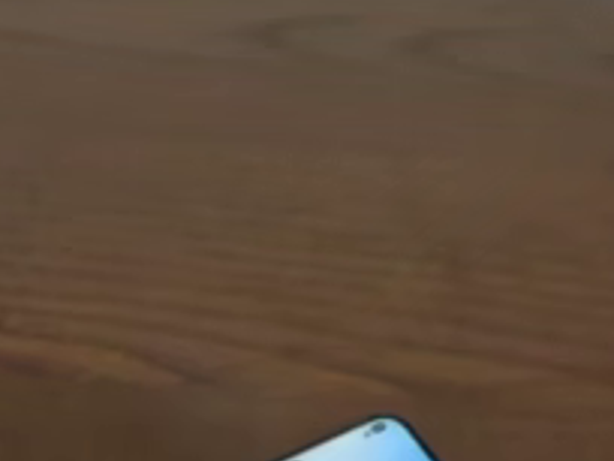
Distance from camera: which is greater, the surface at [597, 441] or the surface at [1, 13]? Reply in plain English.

I think the surface at [1, 13].

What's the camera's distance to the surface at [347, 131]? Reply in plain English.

Around 451 mm.

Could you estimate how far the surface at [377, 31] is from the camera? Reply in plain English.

It's roughly 531 mm from the lens.

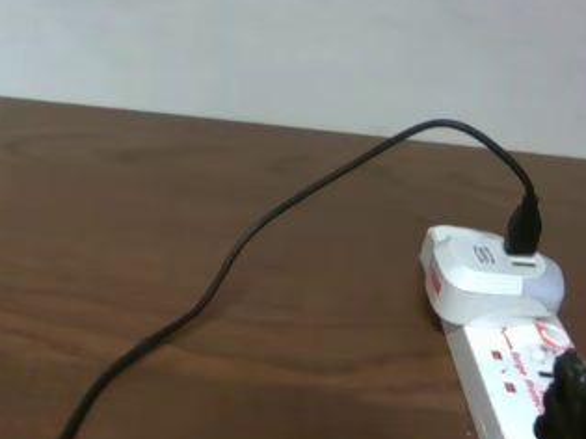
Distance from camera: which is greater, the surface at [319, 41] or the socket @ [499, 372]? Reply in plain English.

I think the surface at [319, 41].

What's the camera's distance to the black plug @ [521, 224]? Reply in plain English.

Around 349 mm.

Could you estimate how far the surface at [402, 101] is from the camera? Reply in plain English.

It's roughly 616 mm from the lens.

